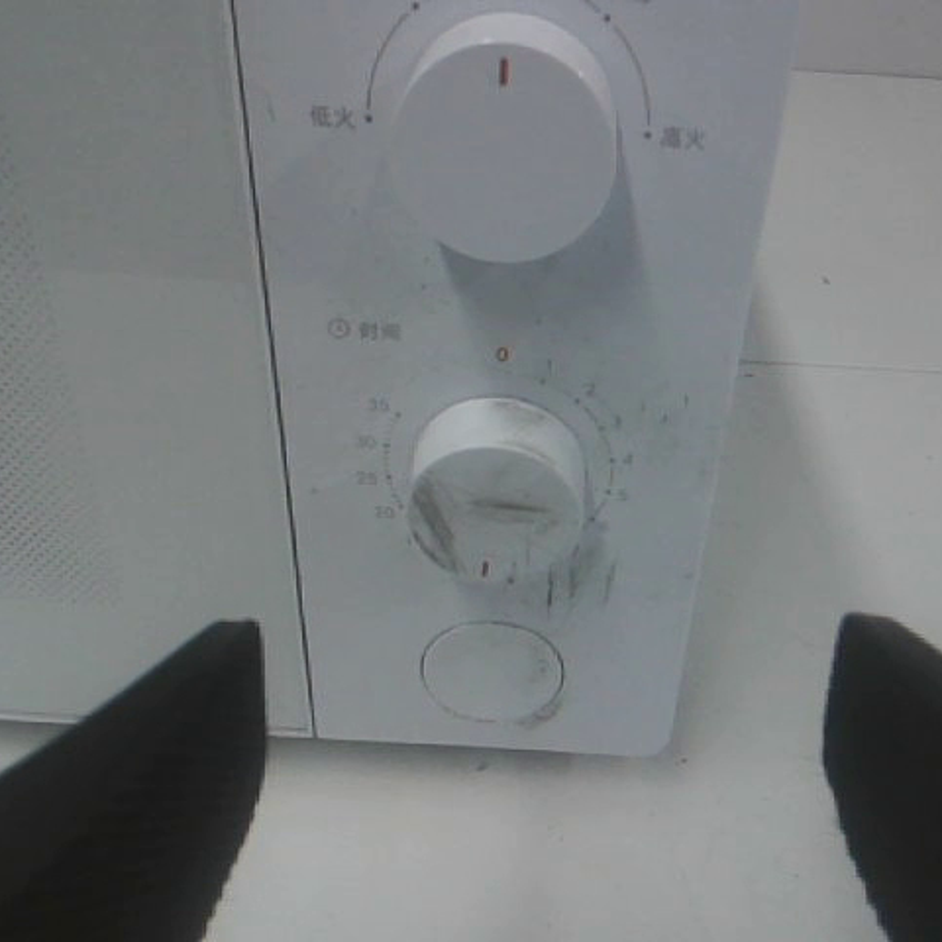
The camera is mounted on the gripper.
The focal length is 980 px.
### The round button: nearer than 90 millimeters to the end effector's fingertips?
no

